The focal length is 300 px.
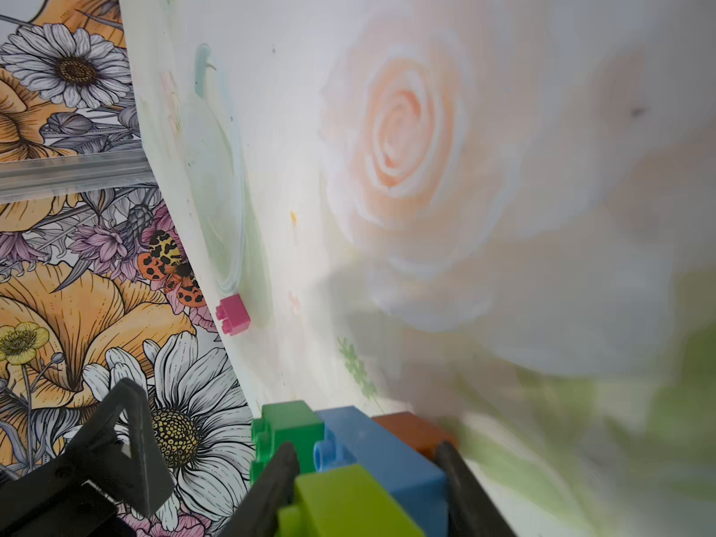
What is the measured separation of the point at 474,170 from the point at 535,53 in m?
0.024

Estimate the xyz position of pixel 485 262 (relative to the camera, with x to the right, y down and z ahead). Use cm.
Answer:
(3.6, -0.1, 8.3)

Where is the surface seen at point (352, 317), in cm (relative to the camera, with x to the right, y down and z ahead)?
(-0.3, 2.3, 15.0)

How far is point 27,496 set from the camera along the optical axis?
0.521 ft

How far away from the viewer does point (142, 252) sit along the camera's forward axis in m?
0.555

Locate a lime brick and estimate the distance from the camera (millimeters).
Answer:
(342, 503), 62 millimeters

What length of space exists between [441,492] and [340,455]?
1.32 inches

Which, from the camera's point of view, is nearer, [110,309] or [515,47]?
[515,47]

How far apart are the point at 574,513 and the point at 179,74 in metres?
0.334

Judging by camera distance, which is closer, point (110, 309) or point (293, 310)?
point (293, 310)

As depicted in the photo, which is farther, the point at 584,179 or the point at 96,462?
the point at 96,462

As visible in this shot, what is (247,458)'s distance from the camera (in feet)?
1.822

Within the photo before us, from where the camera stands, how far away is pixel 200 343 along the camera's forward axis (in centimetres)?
56.2

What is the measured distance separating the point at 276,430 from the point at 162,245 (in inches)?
22.79

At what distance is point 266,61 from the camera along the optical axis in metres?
0.141

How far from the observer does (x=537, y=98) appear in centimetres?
6.3

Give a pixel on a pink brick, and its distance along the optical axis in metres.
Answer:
[231, 314], 0.312 metres

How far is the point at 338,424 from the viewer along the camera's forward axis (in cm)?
10.5

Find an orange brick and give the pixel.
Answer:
[413,430]

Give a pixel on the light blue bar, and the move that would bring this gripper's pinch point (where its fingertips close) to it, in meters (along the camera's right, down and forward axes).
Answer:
(385, 451), offset (0.005, -0.004, -0.007)

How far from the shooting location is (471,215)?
0.083 meters
